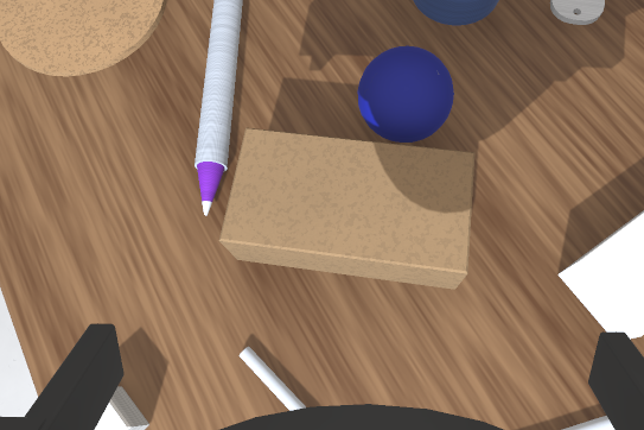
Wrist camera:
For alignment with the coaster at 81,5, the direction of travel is left.
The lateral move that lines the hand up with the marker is 2.5 in to the left.
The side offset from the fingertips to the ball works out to 0.9 in to the right.
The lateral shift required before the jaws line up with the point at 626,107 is 5.2 in to the right.
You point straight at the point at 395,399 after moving 0.7 in to the right and 3.2 in down.
